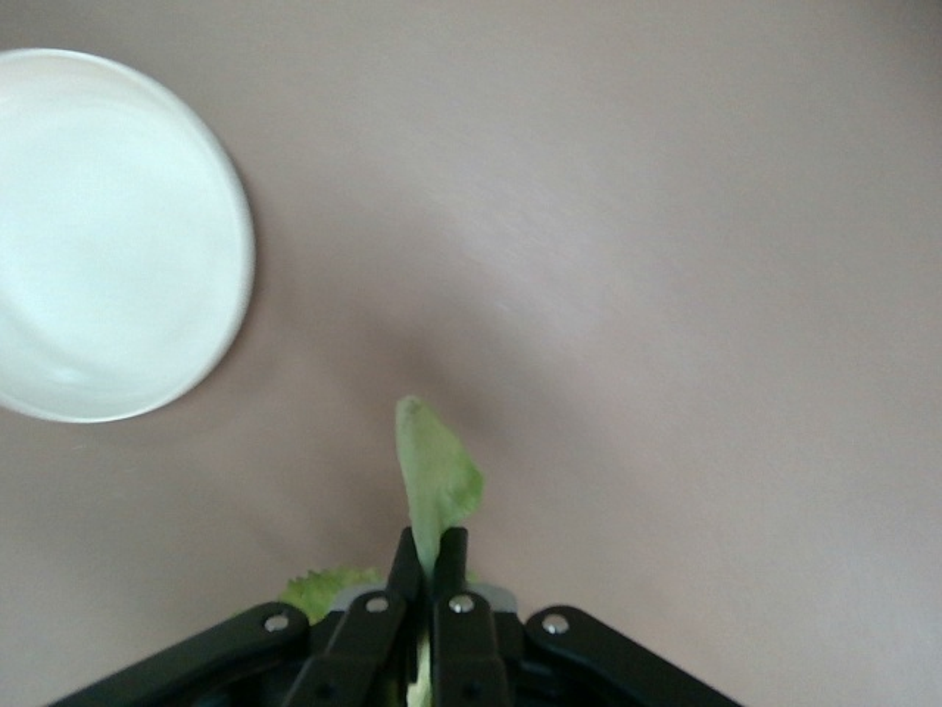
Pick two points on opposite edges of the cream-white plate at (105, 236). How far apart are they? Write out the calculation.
Physical size: about 18.8 cm
Opposite edges: (128, 68), (128, 417)
Apparent size = 417 - 68 = 349 px
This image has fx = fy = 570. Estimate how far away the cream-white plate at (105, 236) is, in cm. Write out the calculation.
Depth = focal length * physical size / apparent size = 570 * 18.8 / 349 = 30.7 cm
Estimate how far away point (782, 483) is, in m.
0.348
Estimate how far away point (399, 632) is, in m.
0.112
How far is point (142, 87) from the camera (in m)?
0.298
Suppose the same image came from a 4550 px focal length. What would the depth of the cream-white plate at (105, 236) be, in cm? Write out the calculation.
Depth = focal length * physical size / apparent size = 4550 * 18.8 / 349 = 245.1 cm
